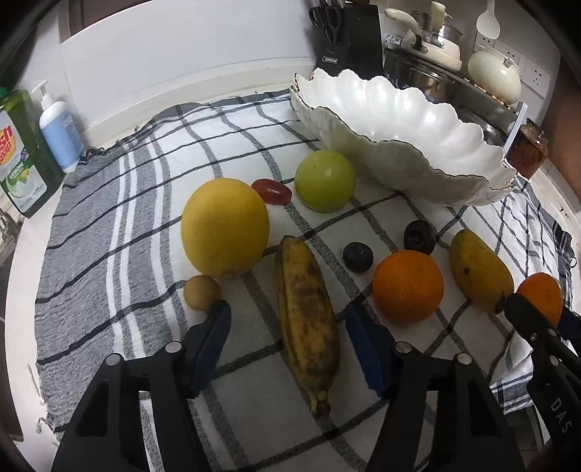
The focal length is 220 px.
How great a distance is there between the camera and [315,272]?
12.2 cm

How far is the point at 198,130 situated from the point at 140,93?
19.4 cm

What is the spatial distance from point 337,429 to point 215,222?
5.17 inches

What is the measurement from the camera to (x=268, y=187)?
0.172 metres

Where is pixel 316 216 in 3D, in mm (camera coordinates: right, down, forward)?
(23, -24, 175)

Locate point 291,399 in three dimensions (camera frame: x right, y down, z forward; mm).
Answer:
(2, 84, 101)

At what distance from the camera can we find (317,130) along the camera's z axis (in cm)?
17.8

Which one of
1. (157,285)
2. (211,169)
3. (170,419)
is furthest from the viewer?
(211,169)

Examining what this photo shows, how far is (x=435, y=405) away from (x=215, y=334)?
14.0 centimetres

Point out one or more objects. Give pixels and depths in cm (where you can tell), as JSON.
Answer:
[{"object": "green dish-soap bottle", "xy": [21, 153]}, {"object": "spotted banana", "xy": [307, 316], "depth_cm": 10.5}, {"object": "large yellow citrus", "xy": [225, 226], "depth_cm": 11.0}, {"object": "green apple", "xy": [324, 180], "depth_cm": 15.1}, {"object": "small brown fruit", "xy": [202, 292], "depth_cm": 11.9}, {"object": "red grape", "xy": [271, 191], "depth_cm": 17.2}]

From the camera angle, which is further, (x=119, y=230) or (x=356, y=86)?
(x=356, y=86)

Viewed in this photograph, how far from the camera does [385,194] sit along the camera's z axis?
0.635 feet

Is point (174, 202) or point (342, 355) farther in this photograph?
point (174, 202)

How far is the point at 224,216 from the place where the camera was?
0.110m

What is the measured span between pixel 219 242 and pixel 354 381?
0.352ft

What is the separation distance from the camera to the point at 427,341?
0.118 m

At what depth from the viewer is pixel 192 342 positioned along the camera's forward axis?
7.6 centimetres

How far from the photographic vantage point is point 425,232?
0.144m
